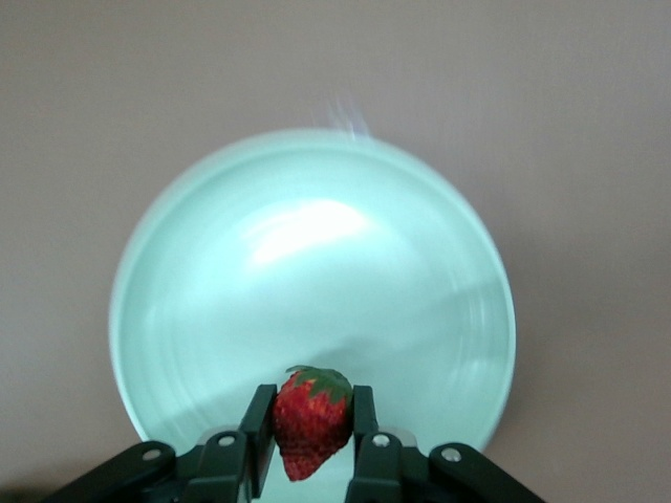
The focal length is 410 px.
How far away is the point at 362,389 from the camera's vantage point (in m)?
0.156

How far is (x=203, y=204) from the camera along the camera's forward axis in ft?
0.682

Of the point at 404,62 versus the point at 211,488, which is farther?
the point at 404,62

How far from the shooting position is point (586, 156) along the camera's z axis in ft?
0.706

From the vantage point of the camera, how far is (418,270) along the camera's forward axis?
215mm

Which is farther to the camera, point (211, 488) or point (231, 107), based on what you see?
point (231, 107)

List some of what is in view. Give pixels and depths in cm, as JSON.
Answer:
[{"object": "plate", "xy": [315, 262], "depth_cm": 21.7}, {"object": "strawberry", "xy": [311, 419], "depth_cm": 14.2}]

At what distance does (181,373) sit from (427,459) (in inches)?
5.90

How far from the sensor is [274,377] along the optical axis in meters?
0.219

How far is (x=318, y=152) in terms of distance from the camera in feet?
0.665

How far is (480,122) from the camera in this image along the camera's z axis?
0.216 meters

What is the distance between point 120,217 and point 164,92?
0.072 m

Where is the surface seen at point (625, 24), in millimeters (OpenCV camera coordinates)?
(150, -121, 212)

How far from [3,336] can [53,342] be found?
1.14 inches

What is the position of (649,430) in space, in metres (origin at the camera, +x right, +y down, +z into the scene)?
(0.170, 0.095, 0.220)

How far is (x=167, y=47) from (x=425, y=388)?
0.230 m

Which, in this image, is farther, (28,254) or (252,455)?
(28,254)

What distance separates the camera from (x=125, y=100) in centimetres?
22.0
